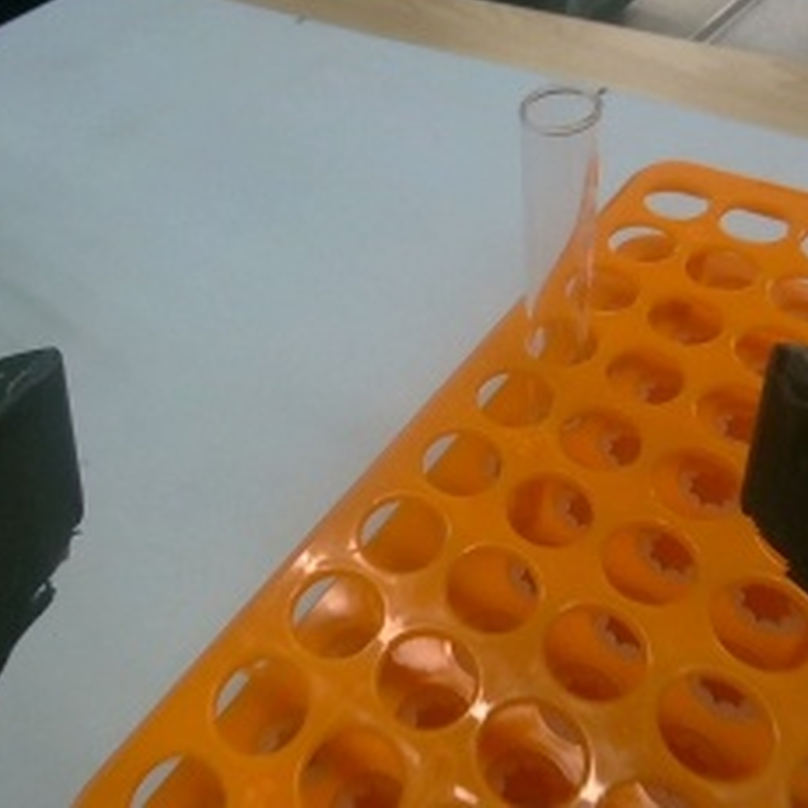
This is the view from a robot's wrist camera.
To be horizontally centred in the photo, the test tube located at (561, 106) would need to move left.
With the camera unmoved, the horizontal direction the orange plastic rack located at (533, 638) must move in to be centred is left.
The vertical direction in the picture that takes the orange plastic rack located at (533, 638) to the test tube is up.
